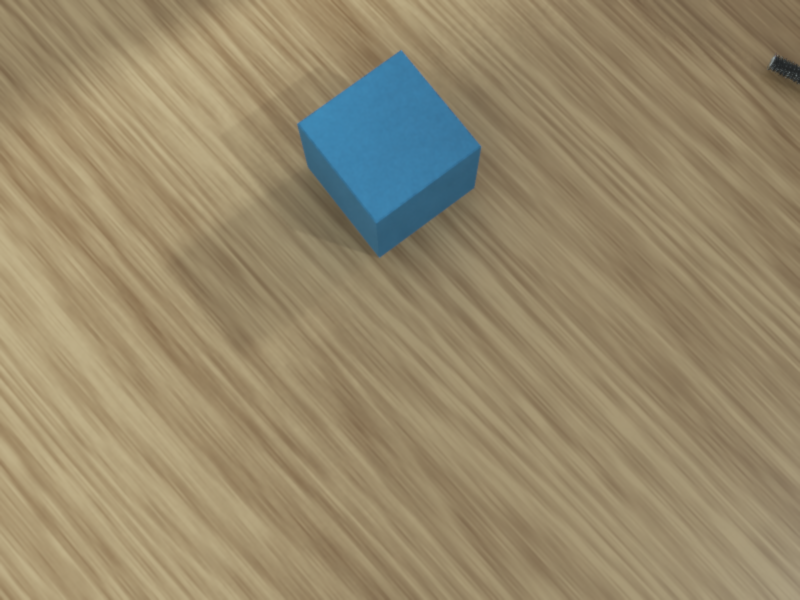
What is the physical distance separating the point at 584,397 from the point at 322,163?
0.280 feet

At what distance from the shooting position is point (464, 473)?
28.3 cm

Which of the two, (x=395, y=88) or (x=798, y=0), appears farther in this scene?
(x=798, y=0)

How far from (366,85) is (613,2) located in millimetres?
80

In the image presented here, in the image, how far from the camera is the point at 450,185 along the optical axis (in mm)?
281

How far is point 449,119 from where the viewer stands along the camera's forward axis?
0.890ft

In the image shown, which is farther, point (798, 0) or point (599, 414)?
point (798, 0)

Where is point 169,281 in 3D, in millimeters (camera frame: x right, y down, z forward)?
(-58, -5, 295)

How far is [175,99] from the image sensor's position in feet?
1.003

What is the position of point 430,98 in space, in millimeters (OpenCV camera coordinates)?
(7, -47, 273)

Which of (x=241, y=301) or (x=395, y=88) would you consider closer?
(x=395, y=88)

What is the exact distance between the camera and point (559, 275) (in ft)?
0.965

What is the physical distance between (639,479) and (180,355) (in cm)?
11.6

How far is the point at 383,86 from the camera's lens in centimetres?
27.3

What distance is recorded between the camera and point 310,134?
0.888 ft

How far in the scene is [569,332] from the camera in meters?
0.291

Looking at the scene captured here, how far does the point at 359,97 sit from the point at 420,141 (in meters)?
0.018

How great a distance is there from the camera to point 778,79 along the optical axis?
0.306 meters

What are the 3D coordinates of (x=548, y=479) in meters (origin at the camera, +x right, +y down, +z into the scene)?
(0.036, 0.043, 0.283)
